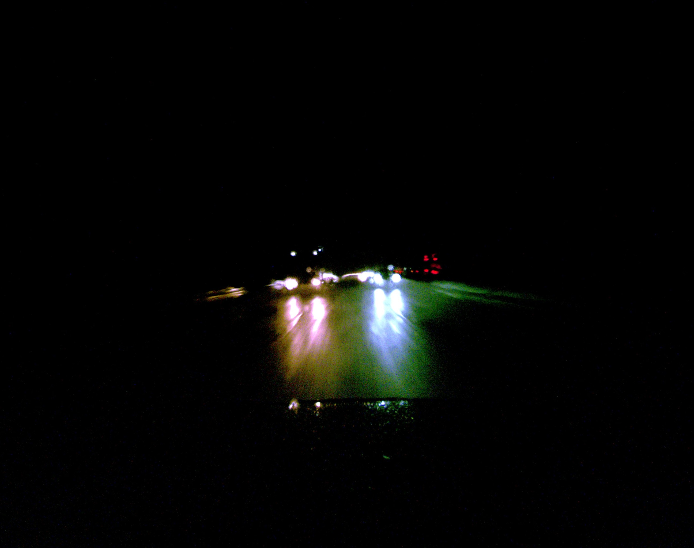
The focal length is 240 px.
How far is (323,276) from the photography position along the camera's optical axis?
77.4 feet

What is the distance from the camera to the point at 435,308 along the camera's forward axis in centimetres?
1064

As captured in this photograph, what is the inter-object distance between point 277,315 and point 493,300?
9.82 metres

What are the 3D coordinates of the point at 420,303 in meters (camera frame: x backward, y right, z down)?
(-12.28, 3.63, 1.34)

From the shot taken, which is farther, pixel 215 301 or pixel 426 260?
pixel 426 260

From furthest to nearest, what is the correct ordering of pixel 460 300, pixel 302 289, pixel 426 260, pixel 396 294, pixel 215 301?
1. pixel 426 260
2. pixel 302 289
3. pixel 396 294
4. pixel 460 300
5. pixel 215 301

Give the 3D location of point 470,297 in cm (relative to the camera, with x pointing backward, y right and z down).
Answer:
(-1327, 665, 115)

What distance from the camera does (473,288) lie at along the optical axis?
13.4m

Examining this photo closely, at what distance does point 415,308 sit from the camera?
1058 cm

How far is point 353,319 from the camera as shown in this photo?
874 cm

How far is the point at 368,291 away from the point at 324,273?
5.26 m

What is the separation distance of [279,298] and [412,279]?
15.2 m

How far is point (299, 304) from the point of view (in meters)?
14.0

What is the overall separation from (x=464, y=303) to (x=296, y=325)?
8047 mm

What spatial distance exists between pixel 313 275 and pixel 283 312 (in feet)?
32.1

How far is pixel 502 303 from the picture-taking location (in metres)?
10.5

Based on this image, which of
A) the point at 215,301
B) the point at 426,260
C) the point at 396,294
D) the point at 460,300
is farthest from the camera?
the point at 426,260

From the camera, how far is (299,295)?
20.3 metres

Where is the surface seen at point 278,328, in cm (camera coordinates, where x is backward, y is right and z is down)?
(-774, -221, 164)

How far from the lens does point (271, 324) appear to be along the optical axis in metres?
8.46

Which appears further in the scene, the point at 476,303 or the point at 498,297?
the point at 476,303

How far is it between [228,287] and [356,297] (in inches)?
448

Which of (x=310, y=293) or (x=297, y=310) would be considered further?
(x=310, y=293)
